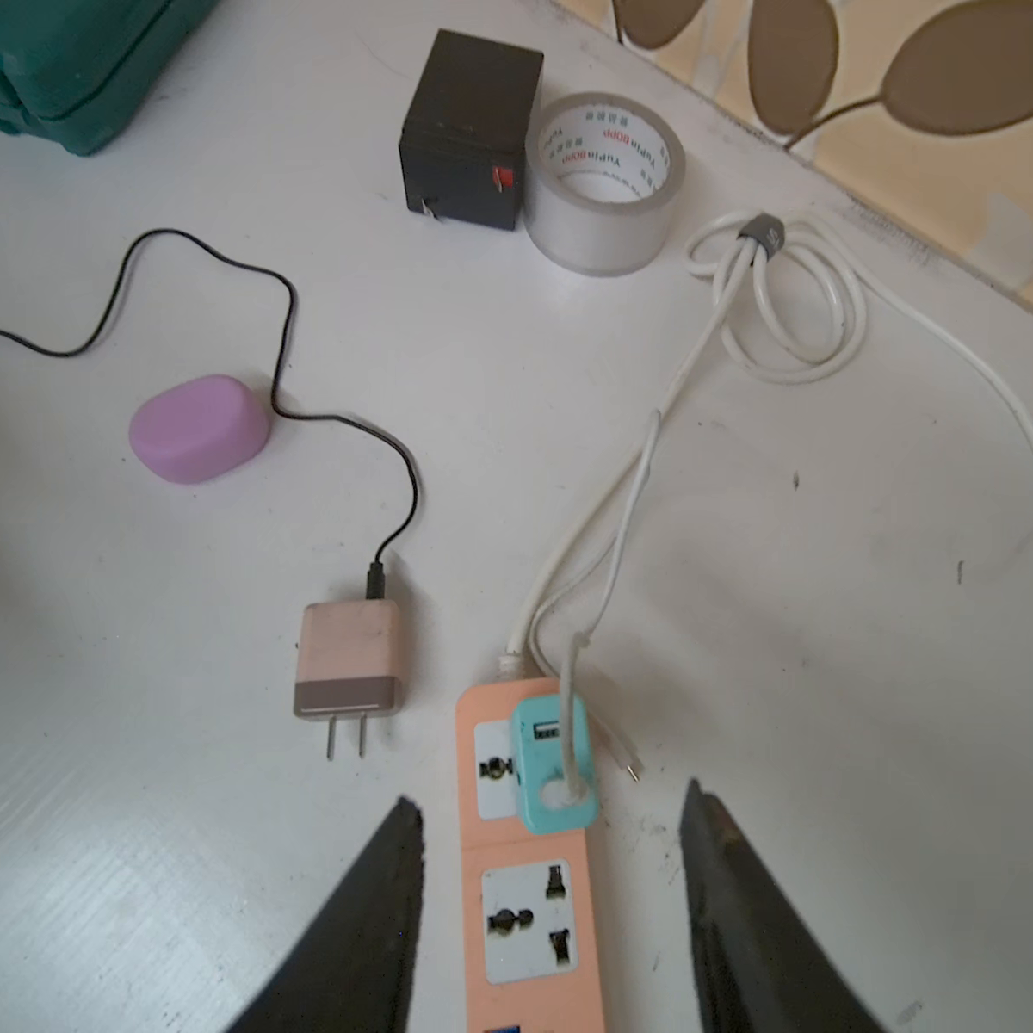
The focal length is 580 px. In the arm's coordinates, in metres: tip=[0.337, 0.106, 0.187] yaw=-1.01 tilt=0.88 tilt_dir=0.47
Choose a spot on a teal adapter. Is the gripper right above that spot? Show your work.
Teal adapter: pixel (554, 761)
Going straight down, the gripper lands at: (506, 800)
Error right in the image ≈ 0.018 m
Error up in the image ≈ 0.014 m
Image right, in the arm's axes = (cos(yaw), sin(yaw)) = (cos(-1.01), sin(-1.01)) = (0.532, -0.847)
Image up, in the arm's axes = (-sin(yaw), cos(yaw)) = (0.847, 0.532)
Move = error right × image right + error up × image up = 0.018 × (0.532, -0.847) + 0.014 × (0.847, 0.532) = (0.021, -0.008) m
Goal = tip + move = (0.337, 0.106) + (0.021, -0.008) = (0.358, 0.098) m
Length of the move = √(0.021² + (-0.008)²) = 0.022 m
Lined up (within 0.02 m)? 0.022 ≥ 0.02, so no
